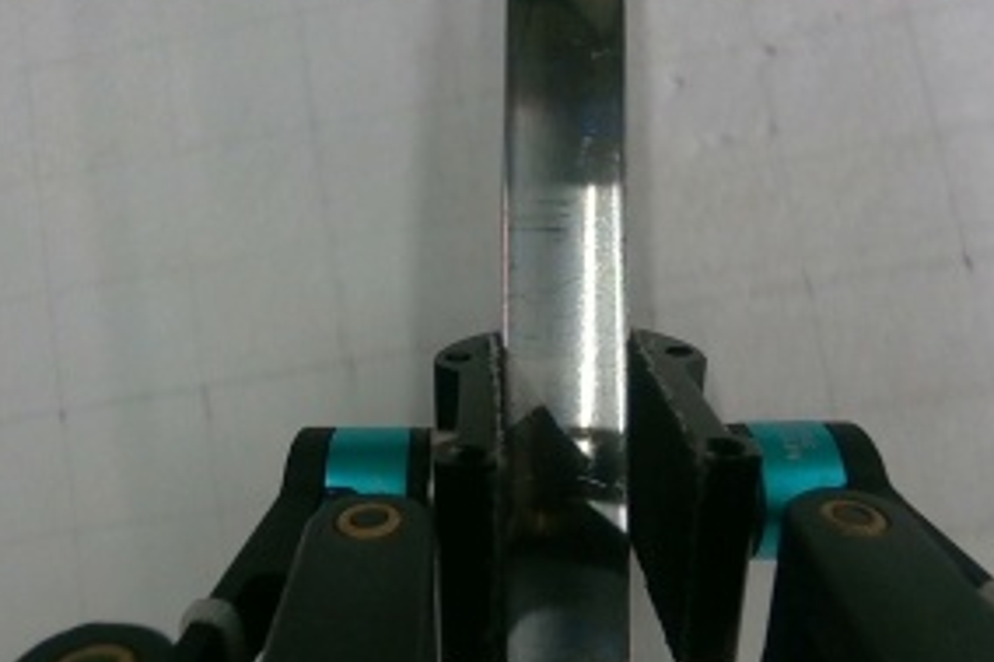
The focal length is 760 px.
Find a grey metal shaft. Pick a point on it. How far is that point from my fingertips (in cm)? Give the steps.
Where the fingertips would meet: pixel (542, 411), depth ≈ 11.2 cm
Grey metal shaft: pixel (561, 562), depth ≈ 8.4 cm
Ahead = object depth - fingertip depth = 8.4 - 11.2 = -2.8 cm
Right of the fingertips ≈ 0.0 cm
Down from the fingertips ≈ 1.5 cm
Distance = sqrt(ahead^2 + right^2 + down^2) = sqrt((-2.8)^2 + 0.0^2 + 1.5^2) = 3.2 cm
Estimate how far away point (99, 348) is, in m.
0.12
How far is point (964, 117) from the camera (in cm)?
11.5
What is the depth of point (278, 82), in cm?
12.6
